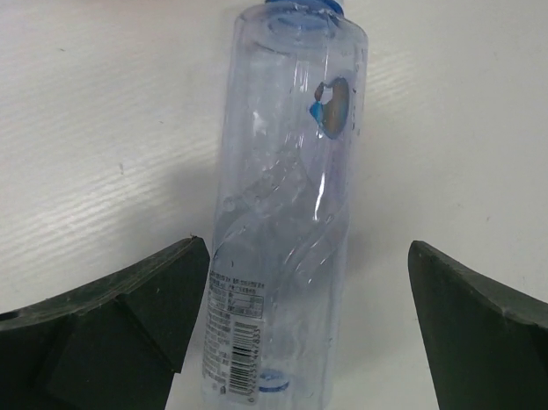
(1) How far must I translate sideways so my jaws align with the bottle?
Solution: left by 4 millimetres
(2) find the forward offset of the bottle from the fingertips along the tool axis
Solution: approx. 47 millimetres
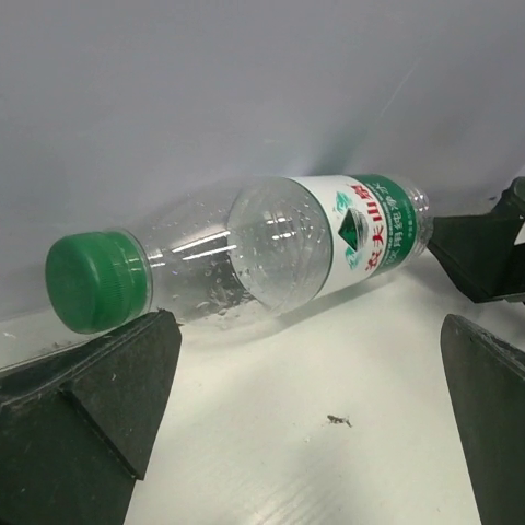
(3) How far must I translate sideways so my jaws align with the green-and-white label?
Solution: right by 25 millimetres
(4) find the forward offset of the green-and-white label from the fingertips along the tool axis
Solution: approx. 90 millimetres
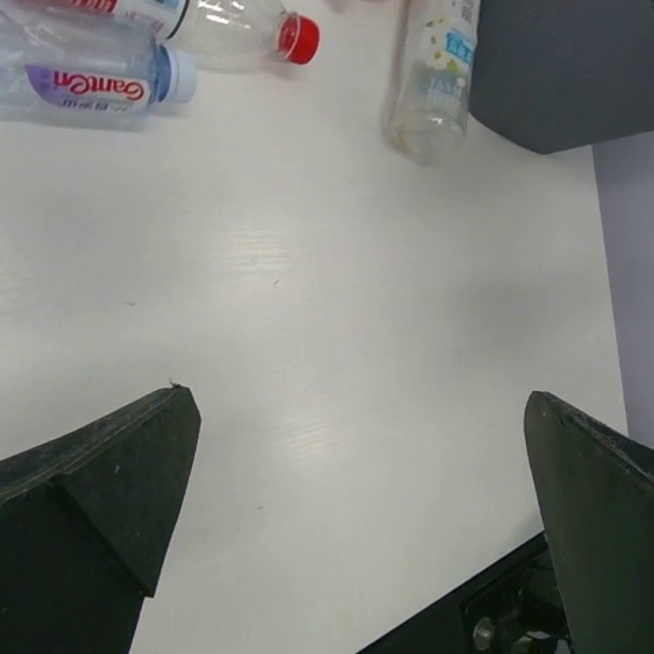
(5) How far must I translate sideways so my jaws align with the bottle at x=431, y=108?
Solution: right by 44 millimetres
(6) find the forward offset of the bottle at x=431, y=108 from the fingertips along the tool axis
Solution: approx. 361 millimetres
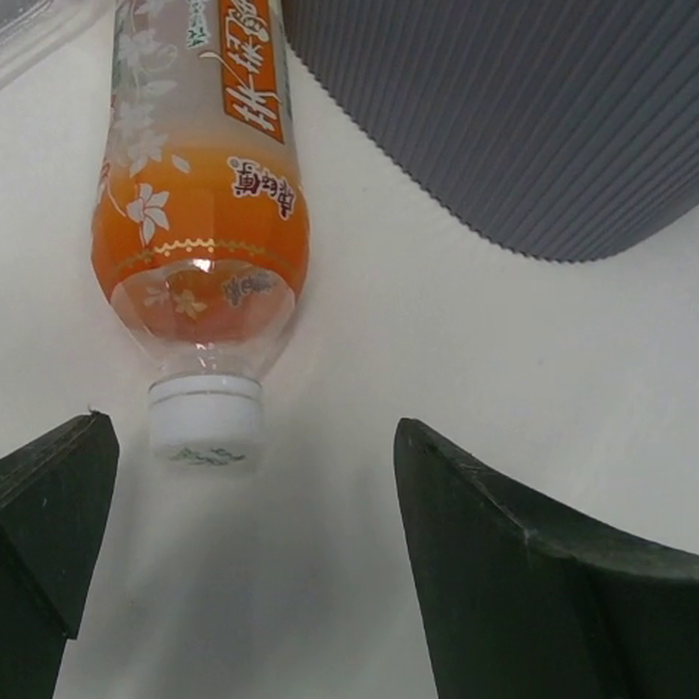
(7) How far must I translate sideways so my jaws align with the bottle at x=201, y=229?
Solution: left by 14 millimetres
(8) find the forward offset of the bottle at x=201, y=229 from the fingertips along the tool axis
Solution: approx. 44 millimetres
